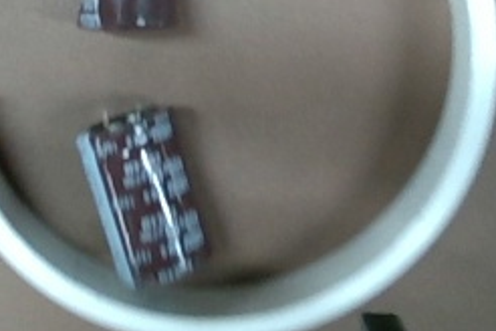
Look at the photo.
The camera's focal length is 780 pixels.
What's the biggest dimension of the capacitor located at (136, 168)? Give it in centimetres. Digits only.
5.1

